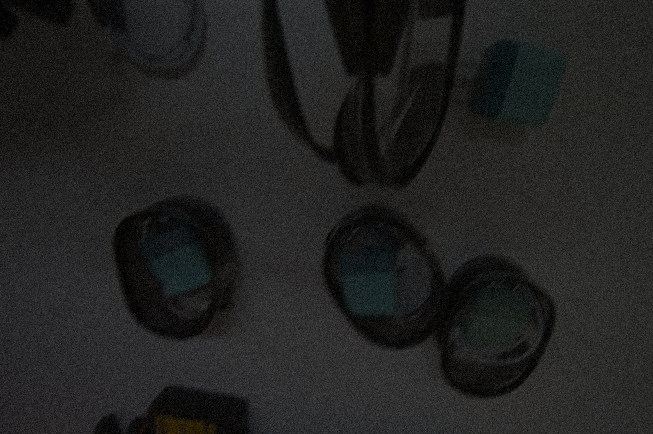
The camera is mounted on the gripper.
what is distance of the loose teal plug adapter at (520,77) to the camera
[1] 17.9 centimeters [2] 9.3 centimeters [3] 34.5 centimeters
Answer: 1
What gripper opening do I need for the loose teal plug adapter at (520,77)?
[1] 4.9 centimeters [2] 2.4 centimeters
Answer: 1
